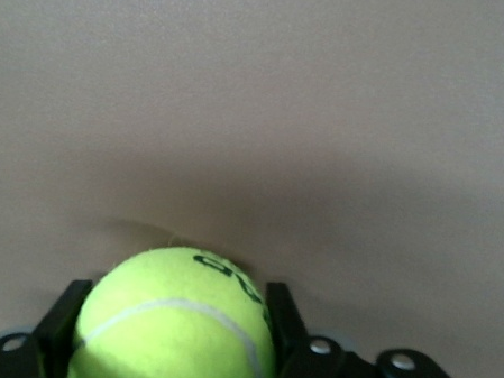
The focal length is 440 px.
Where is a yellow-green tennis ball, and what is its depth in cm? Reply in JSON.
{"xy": [174, 326], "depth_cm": 11.8}
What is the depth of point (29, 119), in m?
0.15
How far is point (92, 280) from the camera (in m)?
0.16
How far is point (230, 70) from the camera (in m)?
0.15
